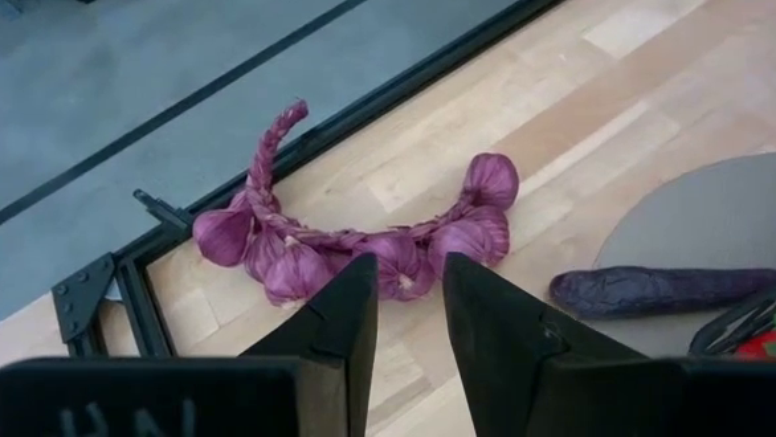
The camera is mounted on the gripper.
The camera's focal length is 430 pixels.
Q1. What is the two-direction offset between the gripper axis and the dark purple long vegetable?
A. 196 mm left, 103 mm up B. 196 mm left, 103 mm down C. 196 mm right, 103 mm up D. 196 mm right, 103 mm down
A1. D. 196 mm right, 103 mm down

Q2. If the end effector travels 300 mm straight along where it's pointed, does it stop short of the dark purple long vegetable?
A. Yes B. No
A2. B. No

